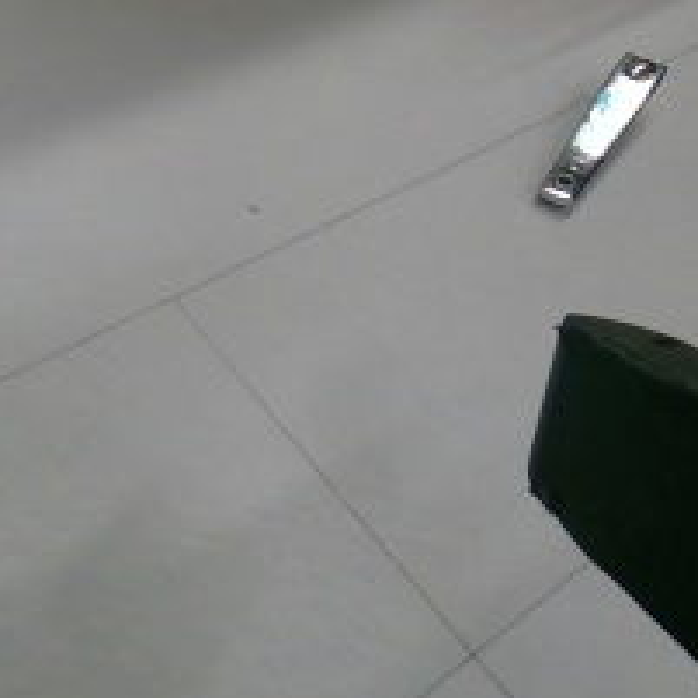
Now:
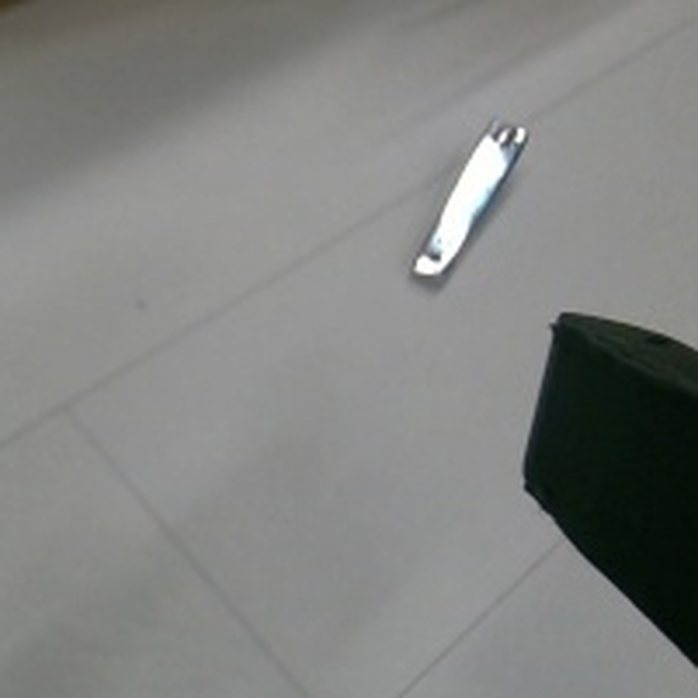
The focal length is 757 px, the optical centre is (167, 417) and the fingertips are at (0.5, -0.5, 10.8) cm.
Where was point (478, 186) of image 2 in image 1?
[608, 122]
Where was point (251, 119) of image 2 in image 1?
[366, 45]
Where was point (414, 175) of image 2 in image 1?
[540, 106]
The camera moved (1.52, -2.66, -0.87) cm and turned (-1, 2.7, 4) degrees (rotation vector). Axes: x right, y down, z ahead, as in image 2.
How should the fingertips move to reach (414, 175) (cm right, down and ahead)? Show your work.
Same point in image 1: (540, 106)
Lens distortion: small
With the camera's turn undone = (540, 106) rotated by (1, -2.7, -4) degrees = (477, 73)
Disparity in y = 73 - 175 = -102 px
Pixels from centre = 73 - 417 = -344 px
Depth = (focal length * move down - pixels from centre * move ahead) / disparity = (757 * (-2.66) - (-344) * (-0.87)) / (-102) = (-2013.62 - 299.28) / (-102) = -2312.9 / (-102) = 22.7 cm
Right of the camera = (x - centre x) * depth / focal length = (414 - 167) * 22.7 / 757 = 7.4 cm
Down from the camera = (y - centre y) * depth / focal length = (175 - 417) * 22.7 / 757 = -7.3 cm
Offset = (right, down, depth) - fingertips = (7.4, -7.3, 22.7) - (0.5, -0.5, 10.8) = (6.9, -6.8, 11.9) cm
Between the fingers? no
